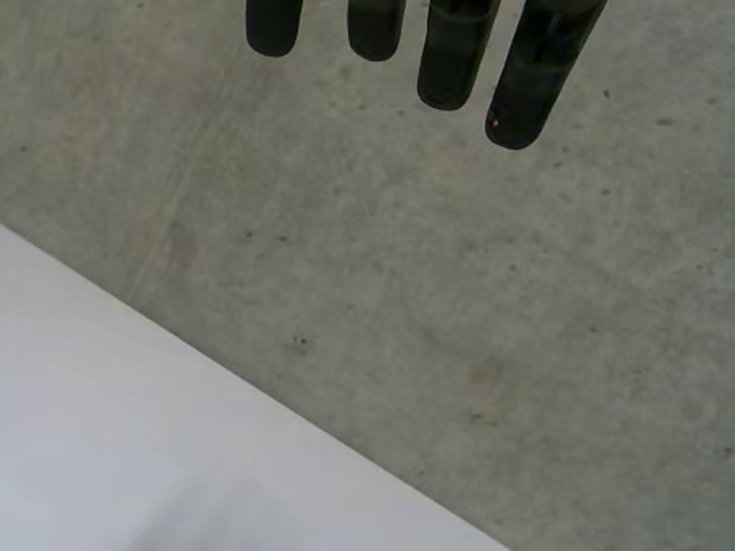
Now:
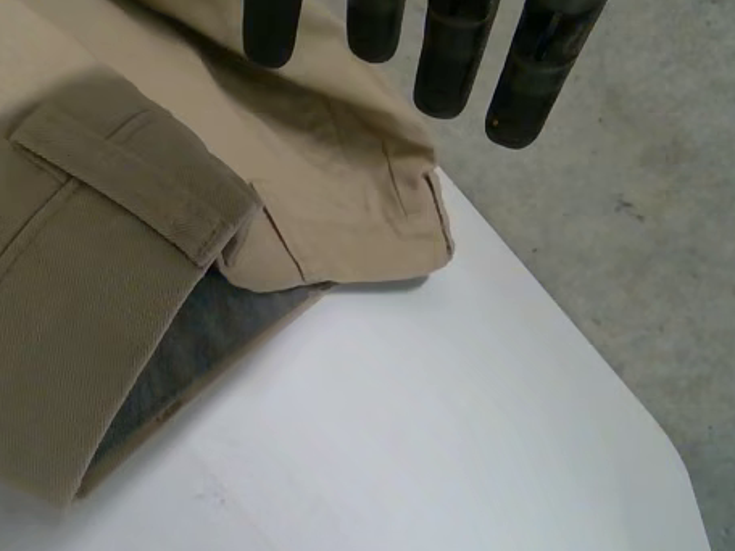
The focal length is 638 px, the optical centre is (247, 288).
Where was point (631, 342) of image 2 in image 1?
[535, 532]
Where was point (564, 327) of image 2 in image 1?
[469, 544]
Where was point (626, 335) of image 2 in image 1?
[528, 528]
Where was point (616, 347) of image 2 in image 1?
[525, 540]
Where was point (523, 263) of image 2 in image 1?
[415, 488]
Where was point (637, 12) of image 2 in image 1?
[417, 268]
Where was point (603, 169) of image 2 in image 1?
[446, 392]
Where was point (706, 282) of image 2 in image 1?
[570, 464]
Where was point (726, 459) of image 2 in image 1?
out of view
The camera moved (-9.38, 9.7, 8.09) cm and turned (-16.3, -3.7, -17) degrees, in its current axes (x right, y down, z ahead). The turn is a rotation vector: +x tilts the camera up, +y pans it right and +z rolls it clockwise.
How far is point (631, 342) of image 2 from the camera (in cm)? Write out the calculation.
Same point in image 1: (535, 532)
Lens distortion: small
With the camera's turn undone = (535, 532) rotated by (16.3, 3.7, 17) degrees = (505, 419)
Disparity in x = 505 − 631 = -126 px
Pixels from centre = 505 − 247 = 258 px
Depth = (focal length × move right − pixels from centre × move ahead) ÷ disparity = (638 × (-9.38) − 258 × 8.09) ÷ (-126) = (-5984.44 − 2087.22) ÷ (-126) = -8071.66 ÷ (-126) = 64.1 cm
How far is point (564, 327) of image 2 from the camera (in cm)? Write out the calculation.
Same point in image 1: (469, 544)
Lens distortion: small
With the camera's turn undone = (469, 544) rotated by (16.3, 3.7, 17) degrees = (441, 410)
Disparity in x = 441 − 564 = -123 px
Pixels from centre = 441 − 247 = 194 px
Depth = (focal length × move right − pixels from centre × move ahead) ÷ disparity = (638 × (-9.38) − 194 × 8.09) ÷ (-123) = (-5984.44 − 1569.46) ÷ (-123) = -7553.9 ÷ (-123) = 61.4 cm
